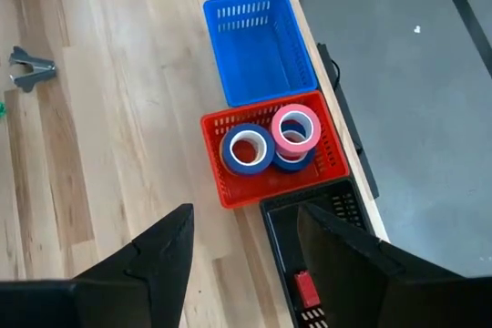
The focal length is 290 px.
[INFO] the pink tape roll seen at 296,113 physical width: 2.4 inches
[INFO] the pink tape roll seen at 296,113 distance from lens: 14.2 inches
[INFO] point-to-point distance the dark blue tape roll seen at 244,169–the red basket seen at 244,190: 2.1 inches
